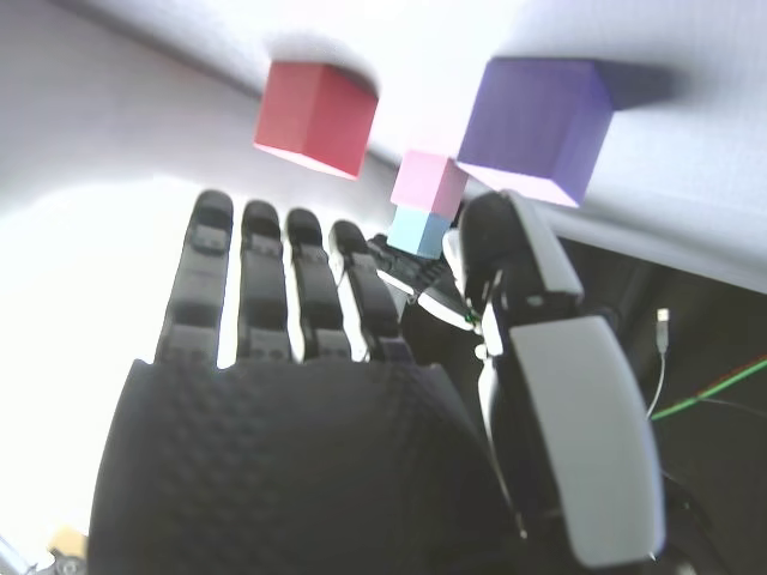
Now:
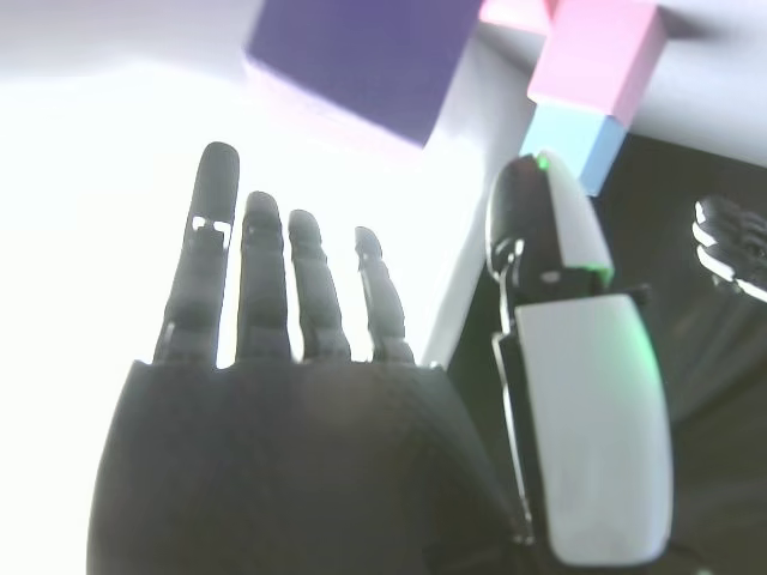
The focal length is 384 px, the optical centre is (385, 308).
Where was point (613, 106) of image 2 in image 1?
[431, 207]
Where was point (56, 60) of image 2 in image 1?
[121, 170]
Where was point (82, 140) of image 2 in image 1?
[126, 210]
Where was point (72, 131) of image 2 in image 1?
[122, 205]
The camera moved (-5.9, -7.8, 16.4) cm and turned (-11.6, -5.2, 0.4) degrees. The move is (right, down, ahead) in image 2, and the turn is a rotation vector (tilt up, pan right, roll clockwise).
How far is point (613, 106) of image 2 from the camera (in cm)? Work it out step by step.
Same point in image 1: (431, 207)
Lens distortion: too large to triangulate
Depth ≈ 24.7 cm
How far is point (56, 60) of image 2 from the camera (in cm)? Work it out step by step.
Same point in image 1: (121, 170)
Lens distortion: too large to triangulate
Depth ≈ 17.2 cm
